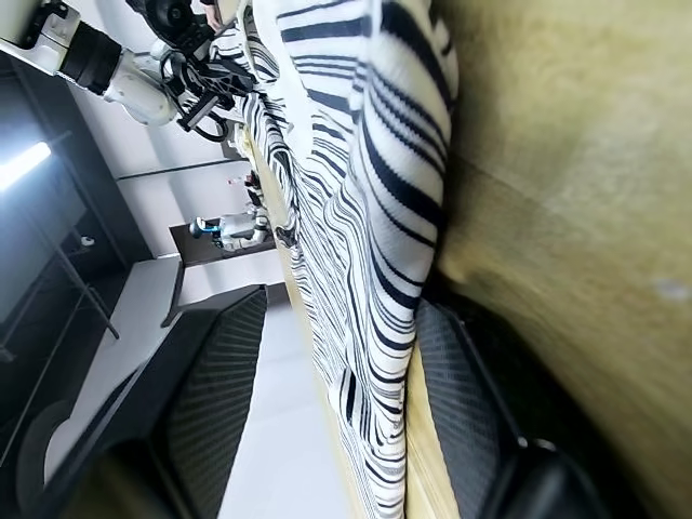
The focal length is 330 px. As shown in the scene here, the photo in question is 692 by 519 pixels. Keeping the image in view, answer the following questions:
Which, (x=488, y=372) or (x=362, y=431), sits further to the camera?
(x=362, y=431)

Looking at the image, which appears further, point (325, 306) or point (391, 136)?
point (325, 306)

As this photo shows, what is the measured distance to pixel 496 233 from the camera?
0.069 m

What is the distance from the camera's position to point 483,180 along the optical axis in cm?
6.8

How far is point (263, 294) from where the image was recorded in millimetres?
90

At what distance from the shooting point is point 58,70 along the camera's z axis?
33.4 cm

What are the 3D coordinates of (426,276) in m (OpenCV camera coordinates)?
(0.020, 0.000, 0.085)

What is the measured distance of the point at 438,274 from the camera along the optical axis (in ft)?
0.281

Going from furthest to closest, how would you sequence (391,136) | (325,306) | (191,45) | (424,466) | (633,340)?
(191,45), (325,306), (424,466), (391,136), (633,340)

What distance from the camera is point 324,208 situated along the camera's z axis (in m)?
0.181

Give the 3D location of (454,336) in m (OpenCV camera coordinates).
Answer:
(0.023, 0.013, 0.069)

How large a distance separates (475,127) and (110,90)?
18.18 inches

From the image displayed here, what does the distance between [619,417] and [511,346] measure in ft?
0.063

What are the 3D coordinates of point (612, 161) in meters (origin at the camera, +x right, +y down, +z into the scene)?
(0.037, -0.016, 0.046)

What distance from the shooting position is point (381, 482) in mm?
176

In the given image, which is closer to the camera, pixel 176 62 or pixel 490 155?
pixel 490 155

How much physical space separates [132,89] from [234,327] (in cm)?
44.0

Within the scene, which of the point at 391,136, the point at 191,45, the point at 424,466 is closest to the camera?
the point at 391,136

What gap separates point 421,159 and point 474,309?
0.116 feet

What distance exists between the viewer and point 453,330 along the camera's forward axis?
7.0cm

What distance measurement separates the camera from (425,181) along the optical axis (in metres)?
0.072

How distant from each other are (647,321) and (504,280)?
2.6cm

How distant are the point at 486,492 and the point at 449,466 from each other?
0.055 feet
